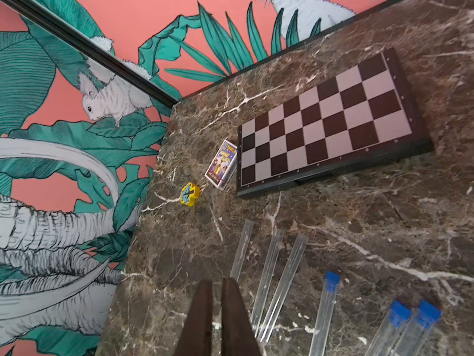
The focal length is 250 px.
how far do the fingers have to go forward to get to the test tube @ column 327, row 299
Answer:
132 mm forward.
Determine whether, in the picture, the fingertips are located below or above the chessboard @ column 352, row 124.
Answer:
In the picture, the fingertips are below the chessboard @ column 352, row 124.
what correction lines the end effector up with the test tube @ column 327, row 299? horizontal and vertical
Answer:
Move 137 mm to the right and 206 mm down.
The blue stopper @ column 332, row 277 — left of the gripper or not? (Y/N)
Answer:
N
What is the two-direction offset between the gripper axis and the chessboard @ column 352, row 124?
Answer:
The alignment correction needed for the chessboard @ column 352, row 124 in the gripper's own frame is 188 mm to the right and 43 mm down.
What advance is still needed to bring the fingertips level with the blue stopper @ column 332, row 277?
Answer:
Approx. 143 mm.
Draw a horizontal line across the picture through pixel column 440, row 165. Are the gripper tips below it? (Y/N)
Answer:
Y.
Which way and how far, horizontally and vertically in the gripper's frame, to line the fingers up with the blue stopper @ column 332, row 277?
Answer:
In gripper coordinates, pointing the fingers straight at the blue stopper @ column 332, row 277 calls for a shift of 143 mm to the right and 184 mm down.
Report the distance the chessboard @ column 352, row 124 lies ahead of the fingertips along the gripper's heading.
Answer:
257 mm forward.
